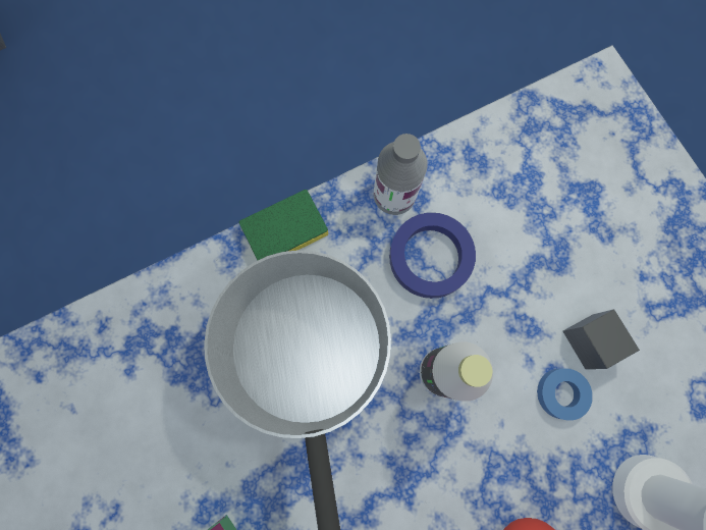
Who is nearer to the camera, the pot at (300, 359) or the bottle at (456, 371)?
Going with the bottle.
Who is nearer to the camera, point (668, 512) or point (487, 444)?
Going with point (668, 512).
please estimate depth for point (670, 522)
I'd estimate 54.1 cm.
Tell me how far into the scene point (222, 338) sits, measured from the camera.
60.2 cm from the camera.
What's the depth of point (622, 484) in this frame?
Somewhere near 59.9 cm.
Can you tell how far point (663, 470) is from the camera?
Roughly 59.5 cm from the viewpoint.
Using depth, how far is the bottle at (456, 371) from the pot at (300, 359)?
Just about 22.8 cm.
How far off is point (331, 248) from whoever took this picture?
About 68.6 cm.
